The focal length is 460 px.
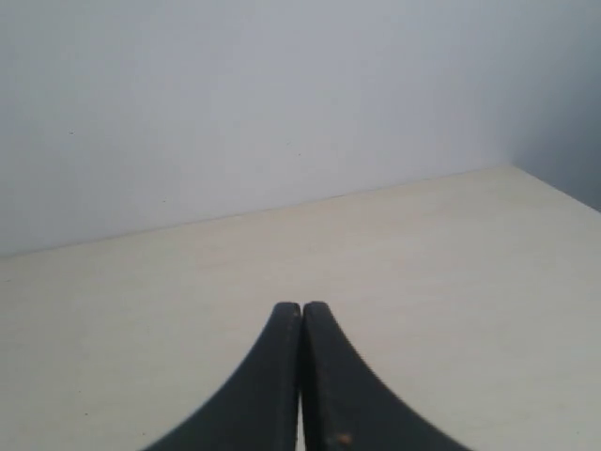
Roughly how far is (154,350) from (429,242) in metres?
0.326

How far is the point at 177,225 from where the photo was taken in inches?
27.29

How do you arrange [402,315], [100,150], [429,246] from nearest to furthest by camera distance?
[402,315]
[429,246]
[100,150]

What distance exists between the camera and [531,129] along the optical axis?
0.698 m

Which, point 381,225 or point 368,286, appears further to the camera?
point 381,225

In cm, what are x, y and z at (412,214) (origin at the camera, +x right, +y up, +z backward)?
(15.3, -1.0, -62.5)

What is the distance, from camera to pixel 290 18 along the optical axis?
1.938 ft

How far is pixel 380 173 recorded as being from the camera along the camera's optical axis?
703 millimetres

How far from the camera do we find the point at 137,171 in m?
0.655

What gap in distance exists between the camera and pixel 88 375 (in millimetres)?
418

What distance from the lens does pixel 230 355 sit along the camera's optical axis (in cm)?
42.0

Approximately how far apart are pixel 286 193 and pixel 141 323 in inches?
11.68

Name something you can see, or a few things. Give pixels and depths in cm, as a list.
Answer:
- plain grey wall (283, 112): 64.1 cm

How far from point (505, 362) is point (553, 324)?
68 millimetres

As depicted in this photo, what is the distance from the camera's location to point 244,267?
1.821 feet

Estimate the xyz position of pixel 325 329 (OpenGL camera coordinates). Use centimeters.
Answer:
(0.6, -2.6, -10.0)

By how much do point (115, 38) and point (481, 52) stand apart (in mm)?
478

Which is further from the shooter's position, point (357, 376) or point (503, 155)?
point (503, 155)
